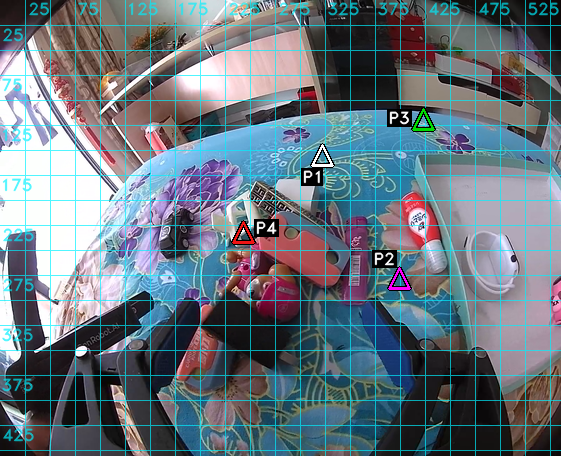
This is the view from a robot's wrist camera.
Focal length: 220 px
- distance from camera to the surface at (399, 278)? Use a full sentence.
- The camera is separated from the surface at (399, 278) by 5.9 inches.
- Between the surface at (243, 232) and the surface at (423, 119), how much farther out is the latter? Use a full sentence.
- How much farther the surface at (423, 119) is than the surface at (243, 232) from the camera: 2.2 inches.
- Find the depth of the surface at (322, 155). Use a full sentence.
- The surface at (322, 155) lies at roughly 10.2 inches from the camera.
